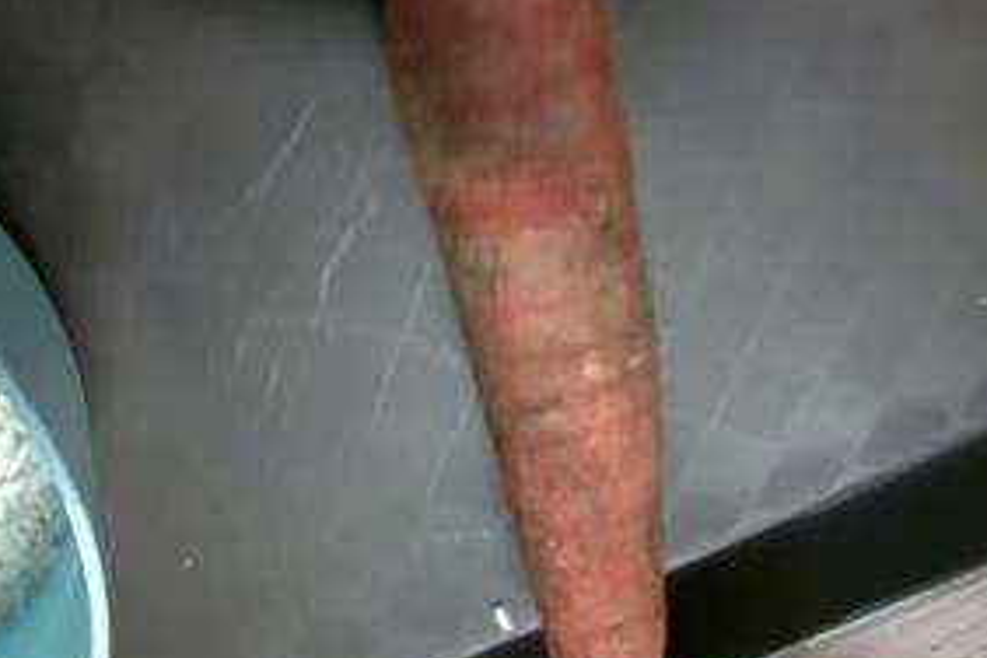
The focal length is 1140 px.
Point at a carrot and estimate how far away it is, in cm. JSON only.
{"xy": [502, 15], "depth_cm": 11.8}
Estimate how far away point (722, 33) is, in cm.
14.5
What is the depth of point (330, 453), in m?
0.171
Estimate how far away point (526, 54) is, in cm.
12.0
